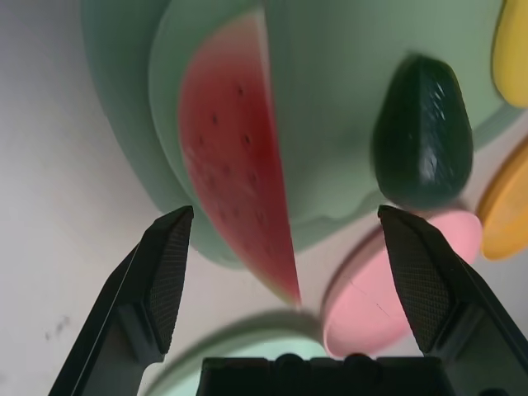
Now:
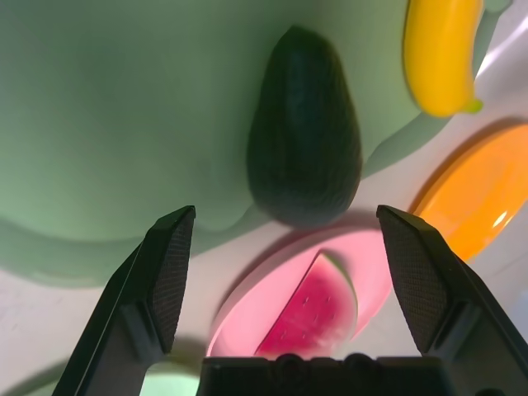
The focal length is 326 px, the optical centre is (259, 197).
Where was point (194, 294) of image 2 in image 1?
[314, 276]
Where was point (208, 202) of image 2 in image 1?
[333, 197]
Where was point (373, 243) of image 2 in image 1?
[460, 225]
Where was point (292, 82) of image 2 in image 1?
[422, 94]
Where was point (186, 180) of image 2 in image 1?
[319, 179]
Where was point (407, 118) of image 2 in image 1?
[492, 110]
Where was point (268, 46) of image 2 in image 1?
[390, 65]
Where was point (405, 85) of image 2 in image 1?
[493, 82]
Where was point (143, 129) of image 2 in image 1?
[295, 141]
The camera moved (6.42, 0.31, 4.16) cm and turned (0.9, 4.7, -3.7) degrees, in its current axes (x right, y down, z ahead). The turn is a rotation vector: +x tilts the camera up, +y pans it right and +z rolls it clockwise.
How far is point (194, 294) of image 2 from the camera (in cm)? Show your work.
Match in image 1: (314, 276)
Lens distortion: small
Without the rotation = (314, 276) rotated by (-0.9, -4.7, 3.7) degrees = (282, 283)
Parallax in x = 282 − 194 = 88 px
Pixels from centre = 282 − 259 = 23 px
Depth = (focal length × move right − pixels from centre × move ahead) / parallax = (326 × 6.42 − 23 × 4.16) / 88 = (2092.92 − 95.68) / 88 = 1997.24 / 88 = 22.7 cm
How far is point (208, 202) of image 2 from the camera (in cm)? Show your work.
Match in image 1: (333, 197)
Lens distortion: small
Without the rotation = (333, 197) rotated by (-0.9, -4.7, 3.7) degrees = (305, 206)
Parallax in x = 305 − 208 = 97 px
Pixels from centre = 305 − 259 = 46 px
Depth = (focal length × move right − pixels from centre × move ahead) / parallax = (326 × 6.42 − 46 × 4.16) / 97 = (2092.92 − 191.36) / 97 = 1901.56 / 97 = 19.6 cm
